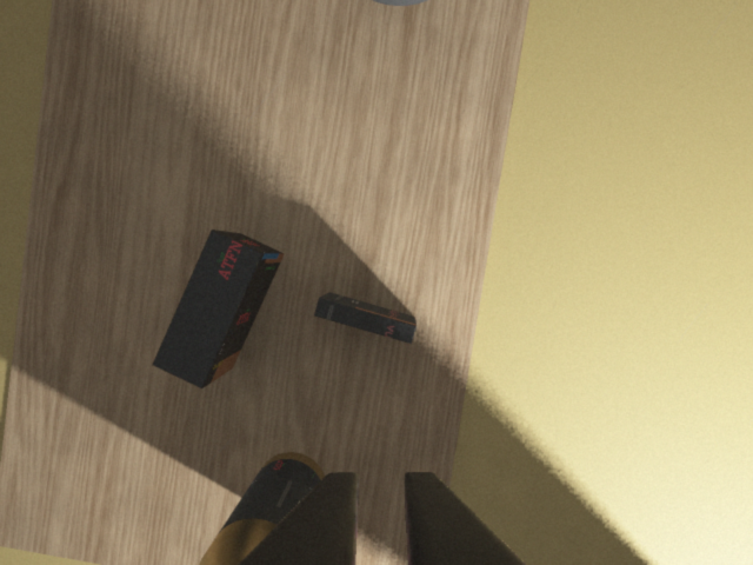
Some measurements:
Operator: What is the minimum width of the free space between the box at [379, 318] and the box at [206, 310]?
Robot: approx. 4.8 centimeters
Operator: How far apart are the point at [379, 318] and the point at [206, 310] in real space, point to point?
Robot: approx. 12.3 centimeters
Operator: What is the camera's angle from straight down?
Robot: approx. 4 degrees
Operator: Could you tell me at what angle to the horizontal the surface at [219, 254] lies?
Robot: approx. 0 degrees
